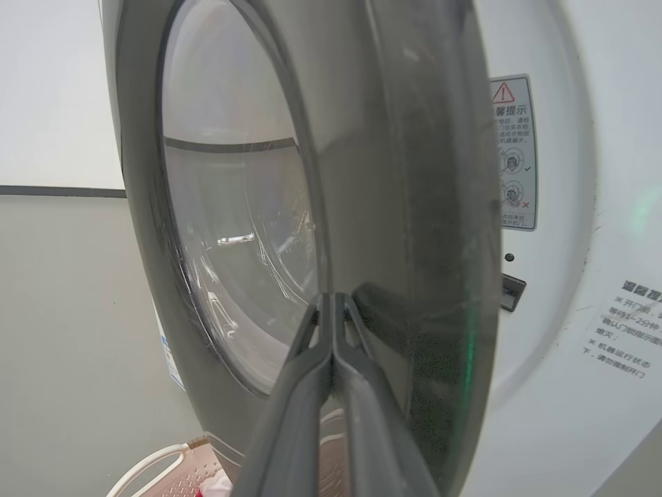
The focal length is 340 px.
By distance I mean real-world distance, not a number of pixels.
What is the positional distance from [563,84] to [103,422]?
2.490 ft

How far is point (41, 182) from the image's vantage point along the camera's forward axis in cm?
112.6

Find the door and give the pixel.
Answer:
(416,172)

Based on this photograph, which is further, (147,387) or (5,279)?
(5,279)

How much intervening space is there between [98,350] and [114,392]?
0.434ft

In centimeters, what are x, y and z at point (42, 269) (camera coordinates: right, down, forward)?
(-81.6, 6.0, 90.5)

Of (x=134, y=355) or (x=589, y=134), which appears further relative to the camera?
(x=134, y=355)

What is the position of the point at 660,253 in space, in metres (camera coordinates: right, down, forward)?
(0.141, 0.002, 0.145)

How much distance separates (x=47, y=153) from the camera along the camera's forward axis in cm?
110.7

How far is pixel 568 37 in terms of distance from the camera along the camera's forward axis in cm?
14.4

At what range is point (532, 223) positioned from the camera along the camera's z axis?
18.8cm

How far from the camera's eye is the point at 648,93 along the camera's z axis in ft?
0.434

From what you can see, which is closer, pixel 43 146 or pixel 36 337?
pixel 36 337

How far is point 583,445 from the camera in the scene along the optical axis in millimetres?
188

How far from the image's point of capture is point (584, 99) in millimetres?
150

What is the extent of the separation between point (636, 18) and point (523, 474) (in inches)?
9.86

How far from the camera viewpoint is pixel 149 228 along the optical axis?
371mm

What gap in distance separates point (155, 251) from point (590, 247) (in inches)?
15.43
